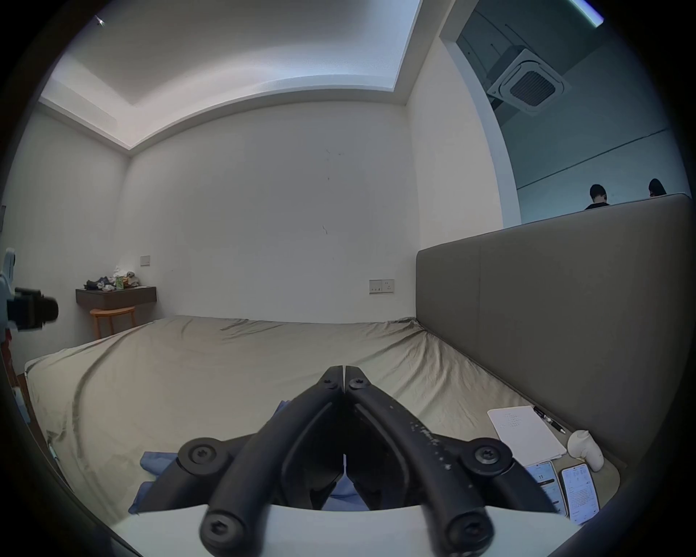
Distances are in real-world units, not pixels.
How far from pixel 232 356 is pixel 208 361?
113mm

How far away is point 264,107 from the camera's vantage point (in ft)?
4.307

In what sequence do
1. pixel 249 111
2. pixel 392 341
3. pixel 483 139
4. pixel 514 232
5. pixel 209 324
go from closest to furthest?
pixel 514 232
pixel 483 139
pixel 392 341
pixel 209 324
pixel 249 111

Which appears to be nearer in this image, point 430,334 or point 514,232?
point 514,232

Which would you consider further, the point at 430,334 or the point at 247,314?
the point at 247,314

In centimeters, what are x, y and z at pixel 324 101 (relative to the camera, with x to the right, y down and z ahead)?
(-20.5, -154.4, 134.4)

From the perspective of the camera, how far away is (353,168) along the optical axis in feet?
4.527

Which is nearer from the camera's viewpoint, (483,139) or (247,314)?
(483,139)

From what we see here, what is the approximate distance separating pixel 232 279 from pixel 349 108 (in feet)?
5.537

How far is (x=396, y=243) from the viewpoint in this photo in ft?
4.614

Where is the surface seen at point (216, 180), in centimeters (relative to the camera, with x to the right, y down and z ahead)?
(-107.7, -80.4, 133.7)

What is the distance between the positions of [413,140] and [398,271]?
3.480 ft

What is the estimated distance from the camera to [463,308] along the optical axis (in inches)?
30.10

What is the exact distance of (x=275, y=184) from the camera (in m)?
1.362

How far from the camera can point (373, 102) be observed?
4.460 feet

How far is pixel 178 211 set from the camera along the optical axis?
4.363ft

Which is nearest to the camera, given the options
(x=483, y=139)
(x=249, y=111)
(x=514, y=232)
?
(x=514, y=232)

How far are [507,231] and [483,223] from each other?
21.9 centimetres

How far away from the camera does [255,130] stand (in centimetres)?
133.1

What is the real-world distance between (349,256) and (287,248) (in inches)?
17.26

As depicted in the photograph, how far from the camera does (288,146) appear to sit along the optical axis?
4.439 ft

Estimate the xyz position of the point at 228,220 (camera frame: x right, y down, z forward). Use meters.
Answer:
(-0.907, -0.444, 1.358)

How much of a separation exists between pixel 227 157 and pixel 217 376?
64.67 inches
